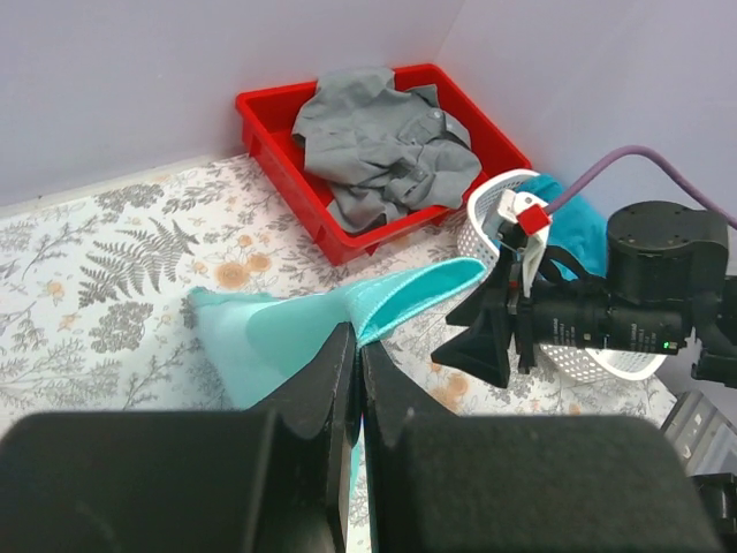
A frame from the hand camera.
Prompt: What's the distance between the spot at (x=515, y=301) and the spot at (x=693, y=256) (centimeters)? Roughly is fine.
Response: They're about 12 cm apart.

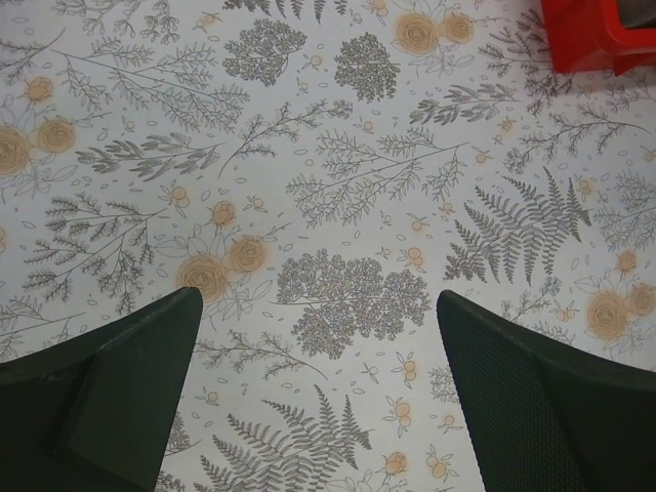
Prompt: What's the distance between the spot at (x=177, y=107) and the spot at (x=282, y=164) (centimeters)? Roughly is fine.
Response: They're about 10 cm apart.

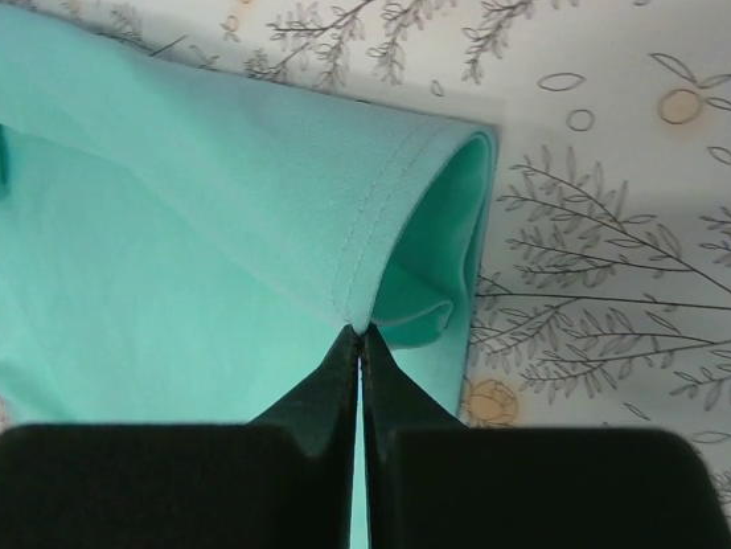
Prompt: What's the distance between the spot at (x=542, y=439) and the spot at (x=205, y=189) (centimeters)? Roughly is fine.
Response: They're about 17 cm apart.

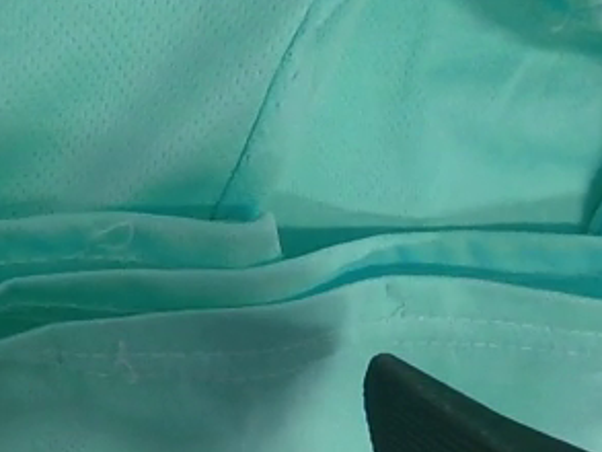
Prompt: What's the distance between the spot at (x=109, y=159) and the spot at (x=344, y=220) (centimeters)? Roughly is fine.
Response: They're about 5 cm apart.

